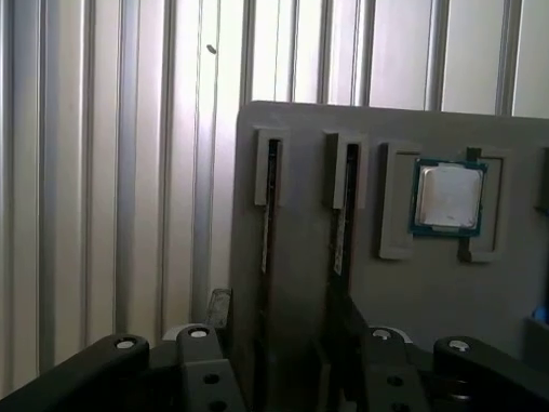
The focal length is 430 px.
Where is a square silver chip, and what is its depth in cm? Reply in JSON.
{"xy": [449, 190], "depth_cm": 20.9}
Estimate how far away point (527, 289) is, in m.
0.228
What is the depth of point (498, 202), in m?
0.213
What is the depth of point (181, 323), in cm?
22.7
